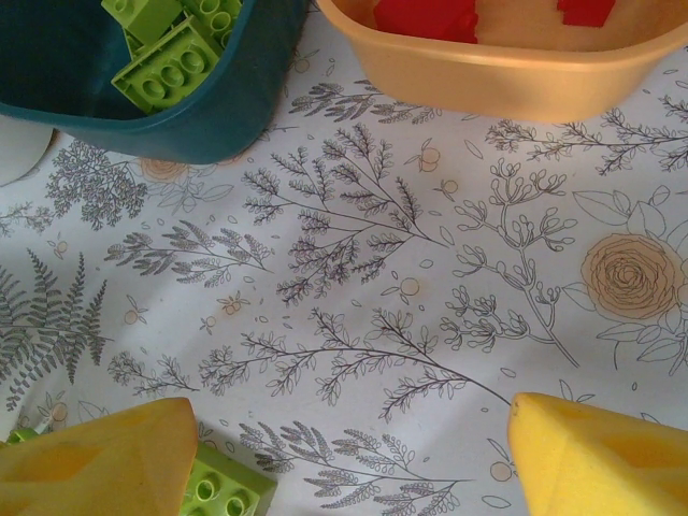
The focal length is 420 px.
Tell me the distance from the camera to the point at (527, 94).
0.176 metres
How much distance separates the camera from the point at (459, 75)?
0.174 metres
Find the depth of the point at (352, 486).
0.192 metres
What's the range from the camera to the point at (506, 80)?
0.168 metres
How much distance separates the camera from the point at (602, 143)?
0.199 metres
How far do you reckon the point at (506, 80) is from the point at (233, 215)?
0.155 metres
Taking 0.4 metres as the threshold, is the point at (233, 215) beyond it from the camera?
no
